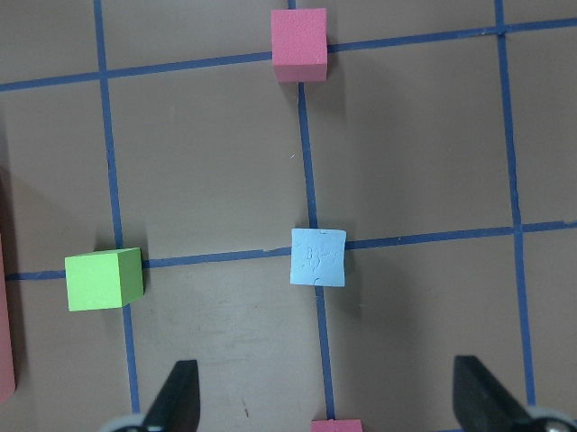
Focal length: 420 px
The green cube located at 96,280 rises 6 cm from the floor.
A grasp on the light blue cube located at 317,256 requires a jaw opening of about 6 cm.
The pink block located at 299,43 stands 6 cm high.
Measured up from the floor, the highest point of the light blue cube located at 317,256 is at 6 cm.
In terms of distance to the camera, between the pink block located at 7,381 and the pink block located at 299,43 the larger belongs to the pink block located at 7,381.
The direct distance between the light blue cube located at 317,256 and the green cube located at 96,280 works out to 24 cm.
